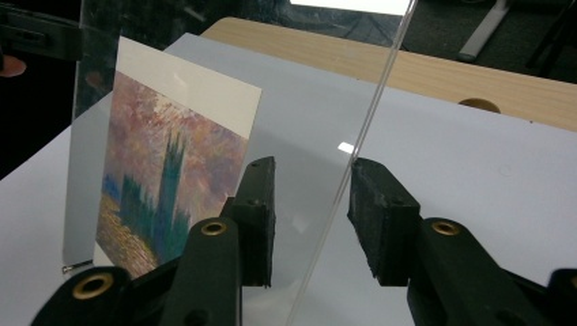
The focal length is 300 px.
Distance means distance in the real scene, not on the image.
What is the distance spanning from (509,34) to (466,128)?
136.1 centimetres

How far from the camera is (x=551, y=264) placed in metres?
0.232

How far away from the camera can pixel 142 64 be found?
0.182 m

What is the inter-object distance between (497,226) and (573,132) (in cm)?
13.1

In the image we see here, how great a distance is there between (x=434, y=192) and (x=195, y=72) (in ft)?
0.805

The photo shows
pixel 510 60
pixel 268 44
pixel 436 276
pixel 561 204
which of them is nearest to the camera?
pixel 436 276

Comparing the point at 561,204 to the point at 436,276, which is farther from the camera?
the point at 561,204

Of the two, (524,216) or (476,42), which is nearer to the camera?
(524,216)

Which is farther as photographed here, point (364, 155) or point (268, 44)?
point (364, 155)

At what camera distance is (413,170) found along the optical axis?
1.011ft

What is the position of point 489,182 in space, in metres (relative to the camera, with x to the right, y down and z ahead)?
(0.192, 0.019, 0.280)

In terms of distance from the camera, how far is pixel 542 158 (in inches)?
11.05

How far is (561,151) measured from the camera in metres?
0.280

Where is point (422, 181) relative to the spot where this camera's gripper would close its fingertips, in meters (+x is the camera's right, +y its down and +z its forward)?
(0.127, 0.012, 0.186)

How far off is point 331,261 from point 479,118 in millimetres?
225

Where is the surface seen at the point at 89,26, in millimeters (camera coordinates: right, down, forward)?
(-139, -95, 205)

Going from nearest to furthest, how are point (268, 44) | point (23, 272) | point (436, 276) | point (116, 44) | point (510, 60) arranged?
point (436, 276), point (268, 44), point (116, 44), point (23, 272), point (510, 60)

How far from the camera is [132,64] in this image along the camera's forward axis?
0.186 meters

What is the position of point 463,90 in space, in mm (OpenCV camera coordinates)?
(228, -94, 383)

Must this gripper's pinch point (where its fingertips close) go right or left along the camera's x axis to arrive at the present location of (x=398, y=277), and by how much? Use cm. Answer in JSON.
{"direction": "right", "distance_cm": 2.1}

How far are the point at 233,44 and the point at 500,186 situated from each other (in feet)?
0.895

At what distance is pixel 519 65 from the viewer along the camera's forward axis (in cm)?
118.5

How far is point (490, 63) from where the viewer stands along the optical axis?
1.230 metres

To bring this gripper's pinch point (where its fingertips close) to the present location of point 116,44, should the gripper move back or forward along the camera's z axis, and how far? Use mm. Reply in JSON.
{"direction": "forward", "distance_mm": 81}

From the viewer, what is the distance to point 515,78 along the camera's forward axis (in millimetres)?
372

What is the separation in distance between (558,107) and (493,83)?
0.073 meters

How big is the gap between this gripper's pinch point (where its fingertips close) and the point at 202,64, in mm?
93
